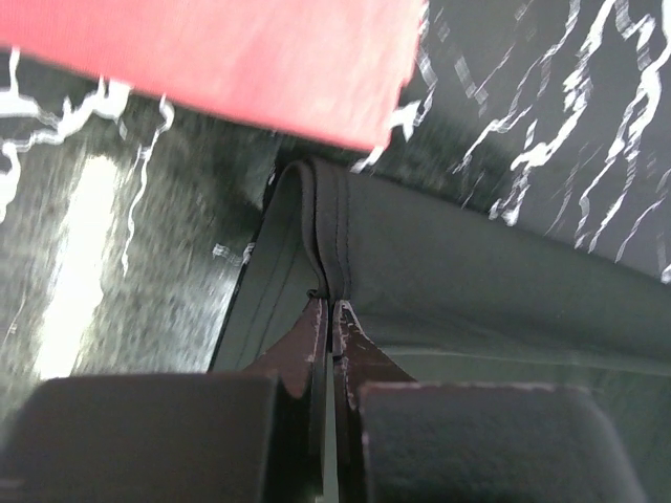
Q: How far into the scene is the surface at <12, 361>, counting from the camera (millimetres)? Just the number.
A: 160
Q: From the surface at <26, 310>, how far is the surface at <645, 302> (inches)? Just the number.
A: 14
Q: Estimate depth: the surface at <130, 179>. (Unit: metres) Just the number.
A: 0.15
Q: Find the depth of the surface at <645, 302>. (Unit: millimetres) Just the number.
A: 280
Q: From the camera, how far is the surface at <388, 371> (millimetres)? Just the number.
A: 83
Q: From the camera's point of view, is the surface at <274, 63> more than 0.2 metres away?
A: No
